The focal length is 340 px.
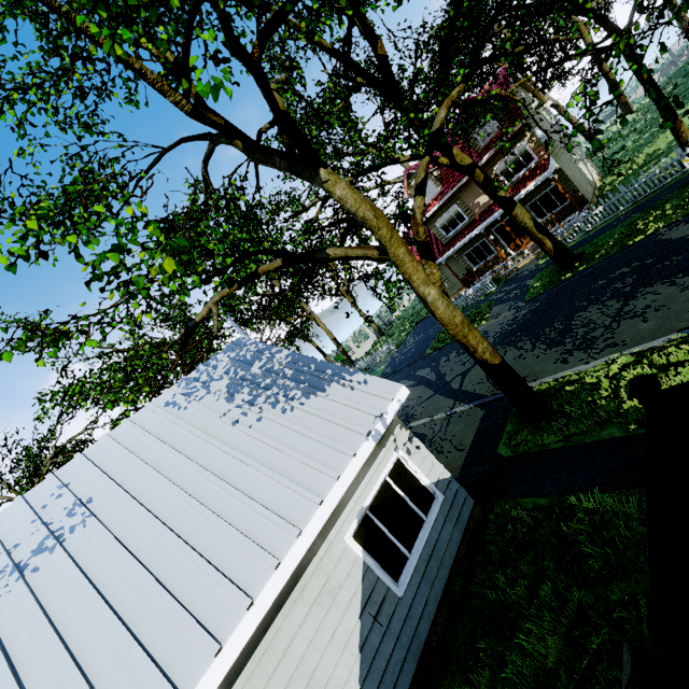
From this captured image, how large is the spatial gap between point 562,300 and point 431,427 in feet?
23.1

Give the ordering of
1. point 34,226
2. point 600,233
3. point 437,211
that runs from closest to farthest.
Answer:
point 34,226, point 600,233, point 437,211

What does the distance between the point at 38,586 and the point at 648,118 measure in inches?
1712

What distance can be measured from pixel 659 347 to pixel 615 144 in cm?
3213

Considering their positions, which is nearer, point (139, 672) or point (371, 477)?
point (139, 672)

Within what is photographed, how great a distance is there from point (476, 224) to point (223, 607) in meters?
22.7

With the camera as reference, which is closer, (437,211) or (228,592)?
(228,592)

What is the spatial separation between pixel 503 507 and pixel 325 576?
3.93m

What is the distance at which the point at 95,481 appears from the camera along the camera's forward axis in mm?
6047

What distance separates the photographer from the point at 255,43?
633cm

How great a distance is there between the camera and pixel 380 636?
17.1 ft

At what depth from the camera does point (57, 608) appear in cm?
445

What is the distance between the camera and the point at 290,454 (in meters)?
5.85

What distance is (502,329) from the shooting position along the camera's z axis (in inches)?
606

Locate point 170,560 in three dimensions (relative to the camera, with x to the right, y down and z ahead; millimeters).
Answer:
(-2397, 2976, 4750)

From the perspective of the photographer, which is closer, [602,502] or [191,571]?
[191,571]

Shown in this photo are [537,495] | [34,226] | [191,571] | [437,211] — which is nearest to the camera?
[34,226]

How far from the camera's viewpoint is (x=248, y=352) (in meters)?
8.59

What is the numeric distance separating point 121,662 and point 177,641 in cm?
62

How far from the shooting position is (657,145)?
19984 millimetres

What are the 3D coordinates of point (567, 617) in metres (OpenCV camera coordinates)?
(3.01, 3.68, 4.65)

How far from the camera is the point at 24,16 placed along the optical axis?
7129mm

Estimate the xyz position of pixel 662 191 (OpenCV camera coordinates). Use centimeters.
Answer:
(1320, -636, 1429)
